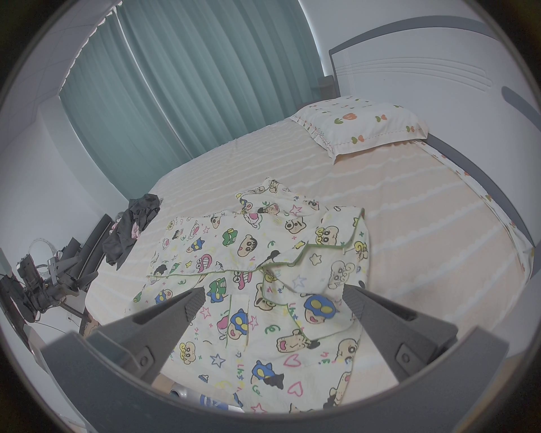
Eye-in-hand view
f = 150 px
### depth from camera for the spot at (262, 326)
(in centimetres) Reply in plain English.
In this image, the depth of the spot at (262, 326) is roughly 18.6 cm.

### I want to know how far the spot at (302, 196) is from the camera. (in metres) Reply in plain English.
In camera coordinates, the spot at (302, 196) has a depth of 0.341 m.

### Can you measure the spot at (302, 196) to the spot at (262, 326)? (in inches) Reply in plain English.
The spot at (302, 196) and the spot at (262, 326) sit about 10.9 in from each other.

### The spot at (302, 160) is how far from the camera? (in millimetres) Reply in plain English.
The z-distance from the camera to the spot at (302, 160) is 481 mm.

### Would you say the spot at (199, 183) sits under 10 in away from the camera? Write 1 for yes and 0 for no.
0

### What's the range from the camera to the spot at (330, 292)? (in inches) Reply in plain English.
Relative to the camera, the spot at (330, 292) sits at a depth of 7.4 in.

